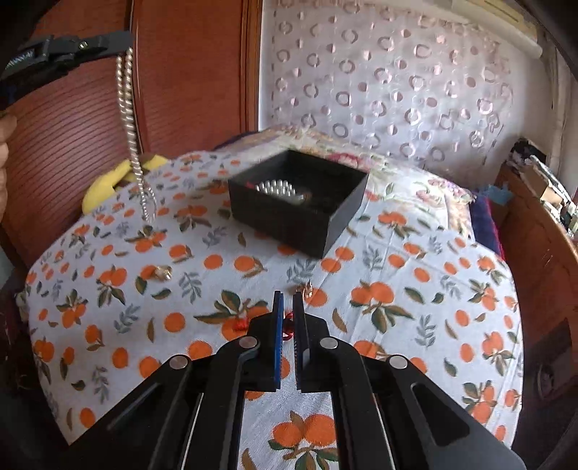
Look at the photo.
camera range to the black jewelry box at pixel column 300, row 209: 20.2 cm
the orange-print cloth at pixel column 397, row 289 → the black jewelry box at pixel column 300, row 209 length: 12.8 cm
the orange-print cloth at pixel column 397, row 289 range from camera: 20.5 cm
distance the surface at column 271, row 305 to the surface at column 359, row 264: 10.4 cm
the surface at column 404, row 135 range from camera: 161.2 cm
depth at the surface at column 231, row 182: 23.4 cm
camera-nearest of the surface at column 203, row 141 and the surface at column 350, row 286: The surface at column 350, row 286
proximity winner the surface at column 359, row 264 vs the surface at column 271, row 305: The surface at column 271, row 305
